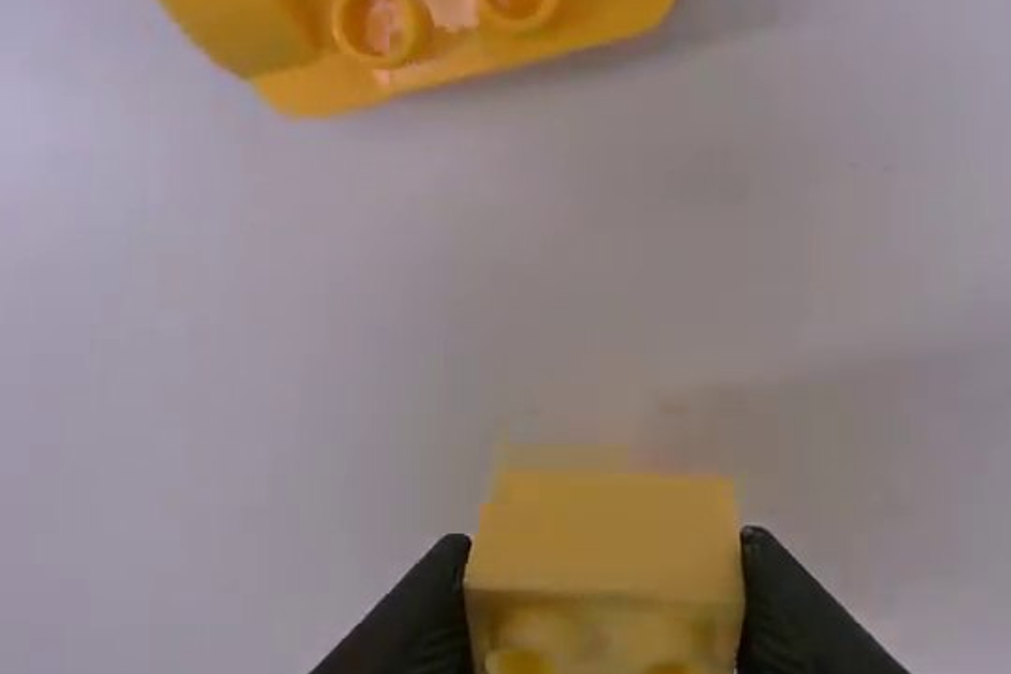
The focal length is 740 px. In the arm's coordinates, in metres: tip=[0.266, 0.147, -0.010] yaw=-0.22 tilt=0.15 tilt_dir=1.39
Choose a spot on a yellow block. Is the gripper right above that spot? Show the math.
Yellow block: pixel (603, 528)
Spot straight below the gripper: (606, 571)
Gap right in the picture ~ 0.000 m
Gap up in the picture ~ 0.009 m
Picture right, in the arm's axes = (cos(yaw), sin(yaw)) = (cos(-0.22), sin(-0.22)) = (0.976, -0.218)
Picture up, in the arm's axes = (-sin(yaw), cos(yaw)) = (0.218, 0.976)
Move = gap right * picture right + gap up * picture up = 0.000 * (0.976, -0.218) + 0.009 * (0.218, 0.976) = (0.002, 0.009) m
Goal = tip + move = (0.266, 0.147) + (0.002, 0.009) = (0.268, 0.156) m
Distance to move = sqrt(0.002**2 + 0.009**2) = 0.009 m
Lined up (within 0.02 m)? 0.009 < 0.02, so yes
